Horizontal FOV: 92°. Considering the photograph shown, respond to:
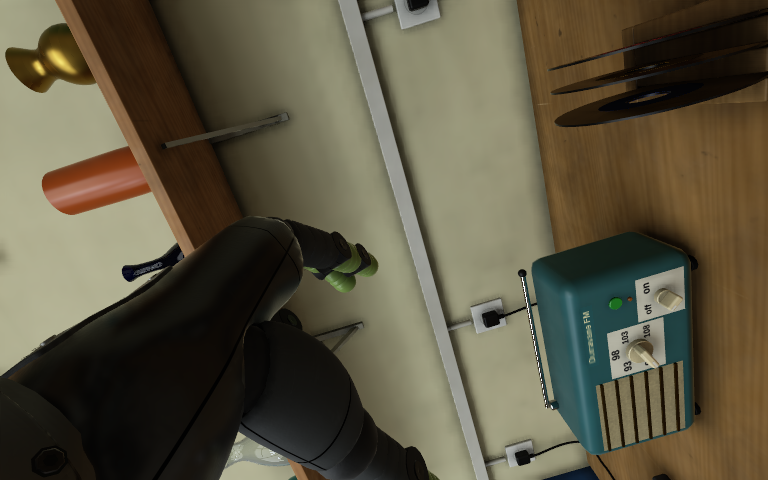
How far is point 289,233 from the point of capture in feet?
0.44

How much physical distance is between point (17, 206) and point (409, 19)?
3.065ft

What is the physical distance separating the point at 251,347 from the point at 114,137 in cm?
91.2

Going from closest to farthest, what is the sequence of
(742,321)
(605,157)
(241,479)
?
(742,321)
(605,157)
(241,479)

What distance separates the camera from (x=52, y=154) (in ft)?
2.58

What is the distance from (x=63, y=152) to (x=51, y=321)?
420 millimetres

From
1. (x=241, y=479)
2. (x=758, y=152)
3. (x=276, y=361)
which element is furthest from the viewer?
(x=241, y=479)

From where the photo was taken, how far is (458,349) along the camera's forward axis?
1013 mm

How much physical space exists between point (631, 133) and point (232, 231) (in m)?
0.62

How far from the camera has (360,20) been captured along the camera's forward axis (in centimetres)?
73.1

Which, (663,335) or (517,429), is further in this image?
(517,429)

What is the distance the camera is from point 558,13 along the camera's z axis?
63.7 centimetres

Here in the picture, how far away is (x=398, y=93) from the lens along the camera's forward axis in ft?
2.63

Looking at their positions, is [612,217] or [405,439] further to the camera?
[405,439]

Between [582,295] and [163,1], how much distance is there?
90.1 cm

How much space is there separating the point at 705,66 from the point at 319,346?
1.499 ft

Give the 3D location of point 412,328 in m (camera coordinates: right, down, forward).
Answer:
(0.075, 0.234, 0.982)

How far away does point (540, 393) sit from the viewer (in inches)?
42.53

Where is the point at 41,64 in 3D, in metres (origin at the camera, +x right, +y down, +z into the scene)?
(-0.559, -0.287, 0.607)

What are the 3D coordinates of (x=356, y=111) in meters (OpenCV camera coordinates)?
(-0.060, -0.279, 0.806)

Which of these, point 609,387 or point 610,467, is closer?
point 609,387

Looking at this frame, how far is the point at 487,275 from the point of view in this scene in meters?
0.95

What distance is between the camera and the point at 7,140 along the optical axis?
30.44 inches
